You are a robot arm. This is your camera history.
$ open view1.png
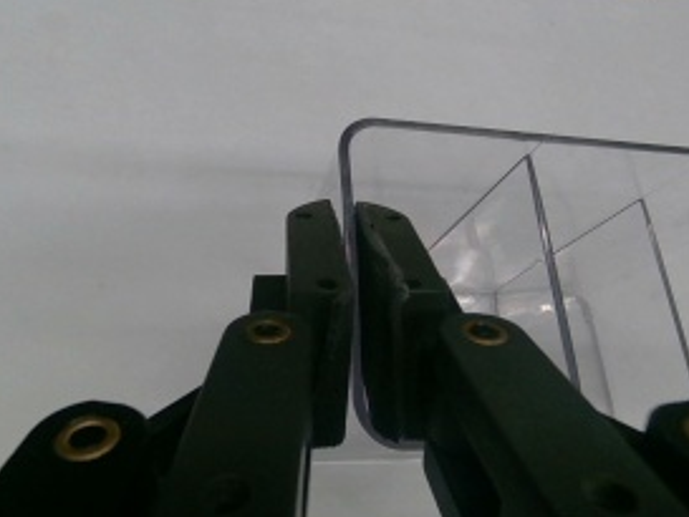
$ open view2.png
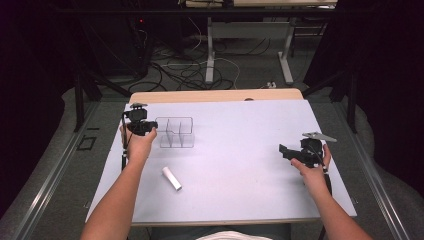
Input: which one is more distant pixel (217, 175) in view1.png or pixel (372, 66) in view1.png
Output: Pixel (372, 66) in view1.png is the farther one.
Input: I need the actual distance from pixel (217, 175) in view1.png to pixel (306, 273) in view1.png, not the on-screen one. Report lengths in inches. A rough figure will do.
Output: It comes to 5 inches.
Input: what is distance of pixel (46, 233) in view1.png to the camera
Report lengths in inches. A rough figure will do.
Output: Roughly 7 inches from the viewpoint.
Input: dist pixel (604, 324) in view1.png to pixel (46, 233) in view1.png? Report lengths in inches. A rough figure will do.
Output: Looks like 8 inches.
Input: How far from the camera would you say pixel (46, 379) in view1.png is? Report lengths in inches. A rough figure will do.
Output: Estimated at 7 inches.
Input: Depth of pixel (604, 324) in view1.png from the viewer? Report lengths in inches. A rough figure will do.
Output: It's 9 inches away.
